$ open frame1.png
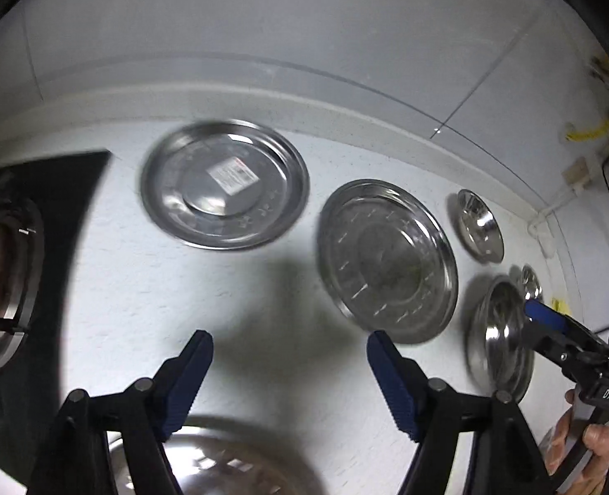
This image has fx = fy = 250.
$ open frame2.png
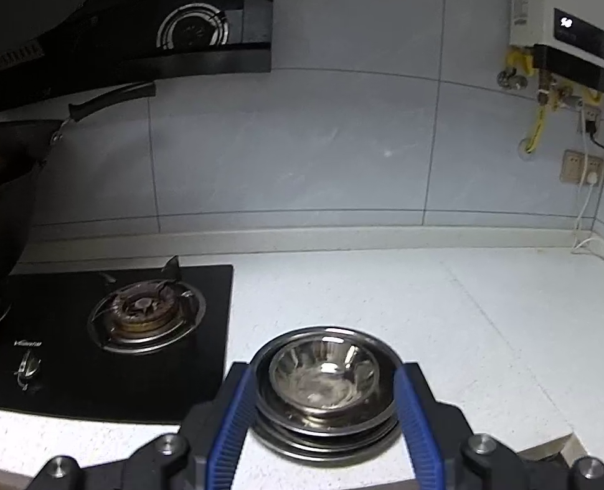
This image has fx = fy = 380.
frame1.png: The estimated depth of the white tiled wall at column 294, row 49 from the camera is 20.9 cm.
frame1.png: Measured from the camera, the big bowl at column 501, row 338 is 27.5 cm away.
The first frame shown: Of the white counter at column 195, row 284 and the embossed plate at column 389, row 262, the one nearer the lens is the white counter.
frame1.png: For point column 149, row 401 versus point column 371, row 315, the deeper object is point column 371, row 315.
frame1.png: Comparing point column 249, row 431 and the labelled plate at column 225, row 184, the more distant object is the labelled plate at column 225, row 184.
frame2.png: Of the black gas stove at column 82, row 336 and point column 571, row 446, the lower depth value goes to point column 571, row 446.
